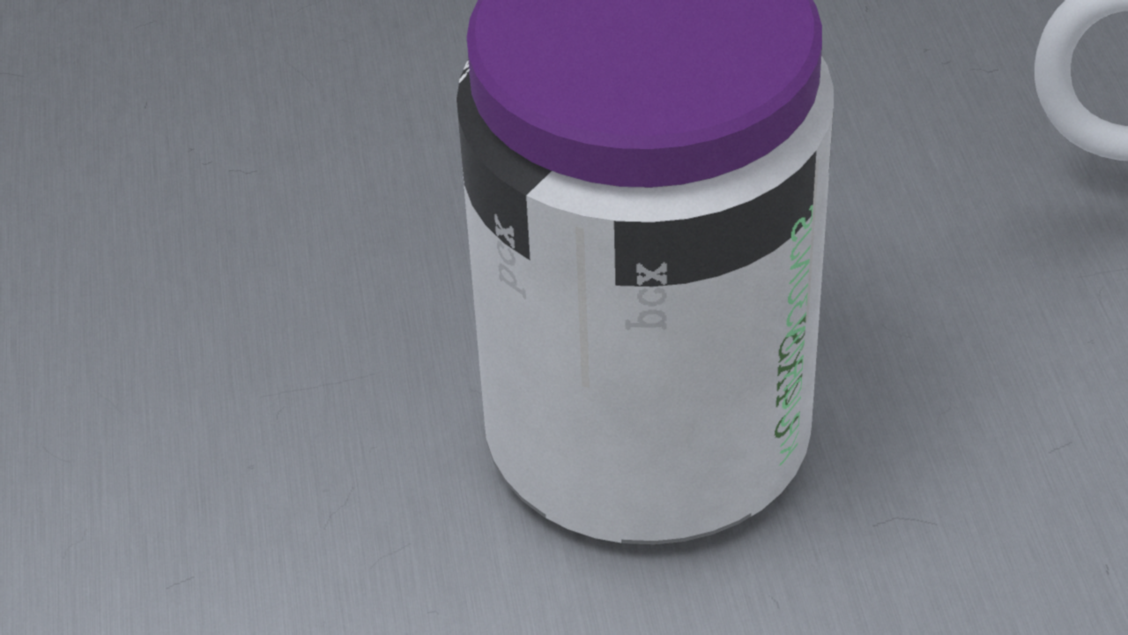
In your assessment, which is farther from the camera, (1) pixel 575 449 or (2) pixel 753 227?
(1) pixel 575 449

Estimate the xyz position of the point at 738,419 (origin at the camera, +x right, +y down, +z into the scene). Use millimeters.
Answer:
(42, 25, 544)

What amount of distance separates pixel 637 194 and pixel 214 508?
0.167 meters

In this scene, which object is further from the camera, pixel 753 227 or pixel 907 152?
pixel 907 152

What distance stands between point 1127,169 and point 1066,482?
4.97 inches

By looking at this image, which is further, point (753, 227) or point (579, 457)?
point (579, 457)

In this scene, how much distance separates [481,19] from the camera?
508 millimetres

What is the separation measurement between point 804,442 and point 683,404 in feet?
0.201

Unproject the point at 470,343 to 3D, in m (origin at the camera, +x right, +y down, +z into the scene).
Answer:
(-0.026, 0.007, 0.629)

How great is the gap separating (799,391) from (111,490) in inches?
7.26

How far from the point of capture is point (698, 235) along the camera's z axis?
0.494m

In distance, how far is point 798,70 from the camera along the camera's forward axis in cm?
49.2

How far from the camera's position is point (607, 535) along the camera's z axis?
0.570 metres

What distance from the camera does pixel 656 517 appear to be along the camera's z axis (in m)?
0.562

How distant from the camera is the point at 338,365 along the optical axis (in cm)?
62.5

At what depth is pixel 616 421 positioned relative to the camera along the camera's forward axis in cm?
53.7

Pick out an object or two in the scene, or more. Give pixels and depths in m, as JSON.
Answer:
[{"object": "jar", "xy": [646, 253], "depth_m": 0.496}]

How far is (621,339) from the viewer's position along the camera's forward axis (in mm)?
516
